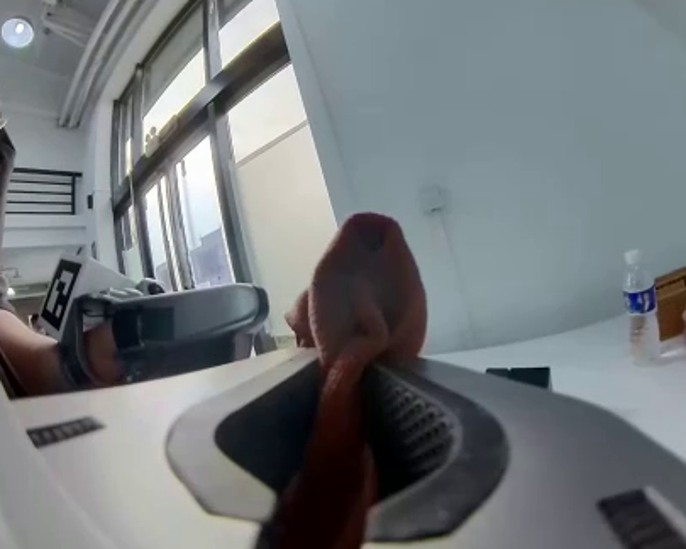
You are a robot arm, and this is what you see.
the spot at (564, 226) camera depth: 64.6 centimeters
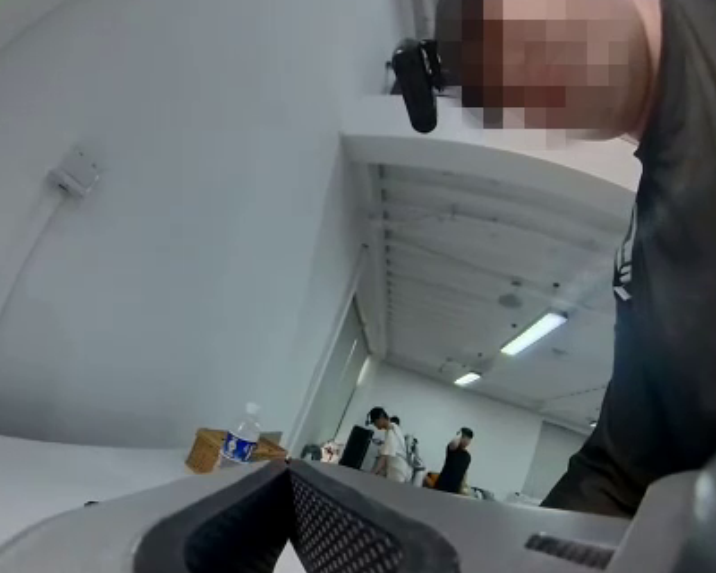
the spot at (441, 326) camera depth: 365.1 centimeters
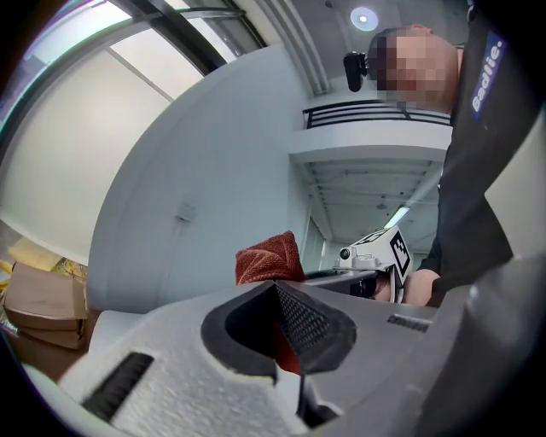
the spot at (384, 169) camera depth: 153.4 centimeters
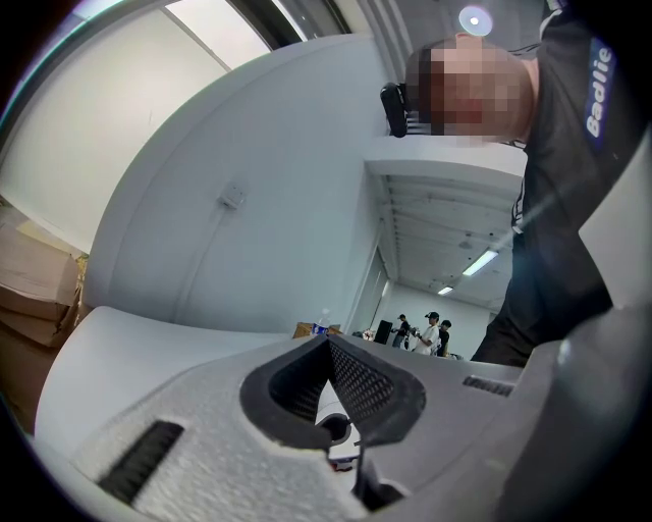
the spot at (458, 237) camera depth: 198.1 centimeters
